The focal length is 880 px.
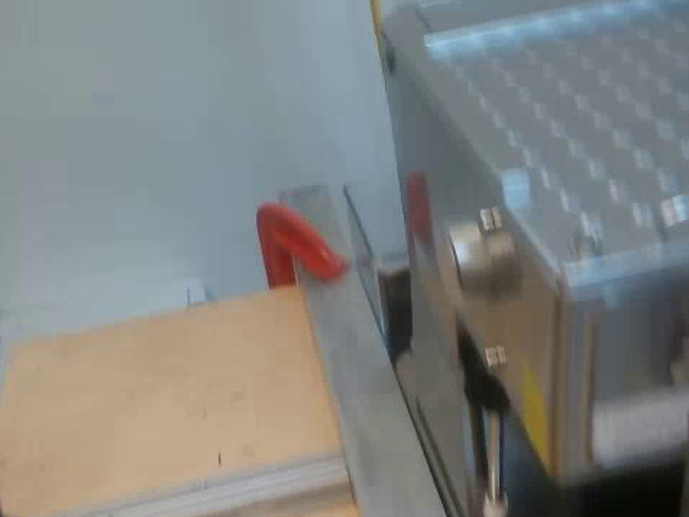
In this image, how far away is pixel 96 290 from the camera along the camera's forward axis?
36.21 inches

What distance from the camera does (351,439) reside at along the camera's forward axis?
23.75 inches

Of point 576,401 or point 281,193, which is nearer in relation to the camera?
point 576,401

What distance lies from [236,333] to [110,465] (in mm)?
172

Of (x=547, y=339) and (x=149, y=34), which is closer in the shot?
(x=547, y=339)

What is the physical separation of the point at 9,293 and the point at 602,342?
73.1cm

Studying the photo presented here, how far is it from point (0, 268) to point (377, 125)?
1.337 ft

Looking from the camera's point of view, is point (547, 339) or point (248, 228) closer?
point (547, 339)

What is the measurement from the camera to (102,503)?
620mm

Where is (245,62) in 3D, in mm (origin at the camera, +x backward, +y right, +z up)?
(-819, -92, 182)

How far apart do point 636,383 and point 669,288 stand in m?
0.040

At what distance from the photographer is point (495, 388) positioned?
44.7cm

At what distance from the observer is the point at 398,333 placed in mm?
687

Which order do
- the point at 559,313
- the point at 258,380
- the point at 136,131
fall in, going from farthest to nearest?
the point at 136,131
the point at 258,380
the point at 559,313

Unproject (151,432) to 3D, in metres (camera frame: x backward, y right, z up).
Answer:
(-0.706, -0.157, -0.141)

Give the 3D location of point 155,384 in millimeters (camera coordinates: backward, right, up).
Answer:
(-754, -164, -109)

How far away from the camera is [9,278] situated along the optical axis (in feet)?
2.923

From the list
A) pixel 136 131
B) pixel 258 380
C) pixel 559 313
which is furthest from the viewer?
pixel 136 131

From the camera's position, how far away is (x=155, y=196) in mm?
873

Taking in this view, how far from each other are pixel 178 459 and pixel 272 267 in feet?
0.768

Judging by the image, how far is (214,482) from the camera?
0.624 m

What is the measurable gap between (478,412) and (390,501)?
12.2cm

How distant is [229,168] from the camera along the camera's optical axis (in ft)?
2.858
